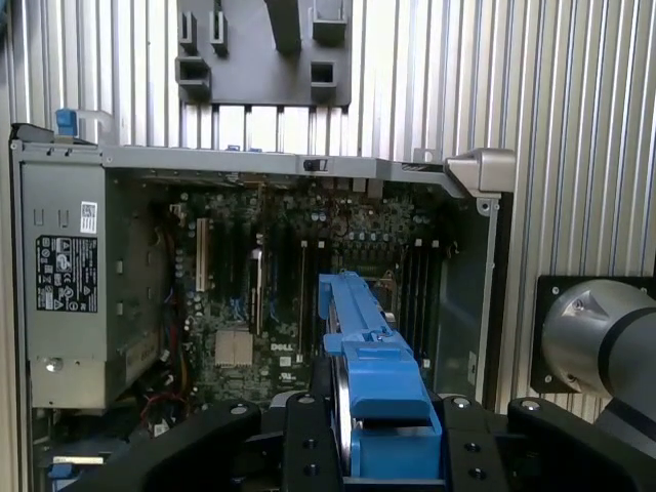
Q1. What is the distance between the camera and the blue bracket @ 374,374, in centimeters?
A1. 11.1 cm

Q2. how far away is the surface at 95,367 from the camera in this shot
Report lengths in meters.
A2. 0.347 m

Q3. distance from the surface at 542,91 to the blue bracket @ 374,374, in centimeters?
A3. 52.1 cm

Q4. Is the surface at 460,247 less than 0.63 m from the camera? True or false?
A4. True

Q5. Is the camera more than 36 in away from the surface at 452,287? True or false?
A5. False

